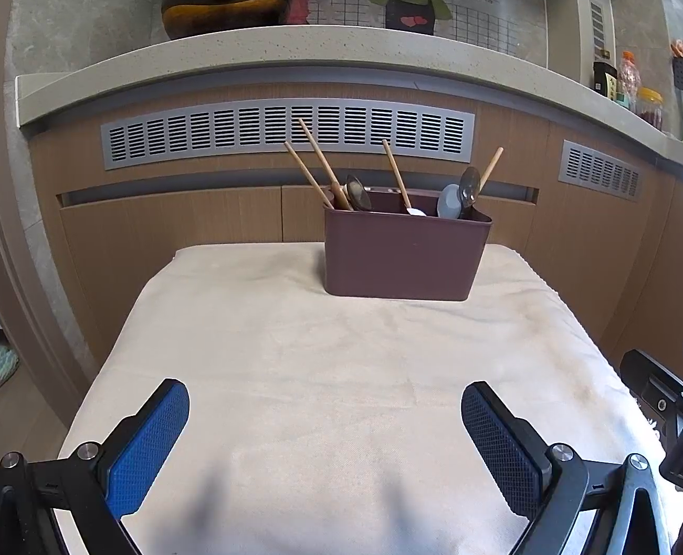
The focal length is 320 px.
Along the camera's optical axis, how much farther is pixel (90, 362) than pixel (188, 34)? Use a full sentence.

Behind pixel (188, 34), at a greater camera distance, sits pixel (90, 362), by 12.2 centimetres.

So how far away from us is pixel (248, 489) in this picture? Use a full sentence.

The range from the camera to pixel (248, 489) is 17.2 centimetres.

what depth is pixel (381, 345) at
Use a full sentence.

Judging by eye, pixel (381, 345) is 30.3 centimetres from the camera.

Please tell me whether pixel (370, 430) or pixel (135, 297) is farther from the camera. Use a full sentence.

Comparing how far pixel (370, 430) and pixel (135, 297) are from the camera, the farther is pixel (135, 297).

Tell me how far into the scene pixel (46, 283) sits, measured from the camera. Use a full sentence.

In camera coordinates, pixel (46, 283) has a depth of 44.8 centimetres.

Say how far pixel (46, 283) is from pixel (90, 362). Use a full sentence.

Pixel (90, 362) lies at a distance from pixel (46, 283) of about 24.0 centimetres.

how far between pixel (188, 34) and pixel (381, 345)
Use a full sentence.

Pixel (188, 34) and pixel (381, 345) are 68.1 centimetres apart.

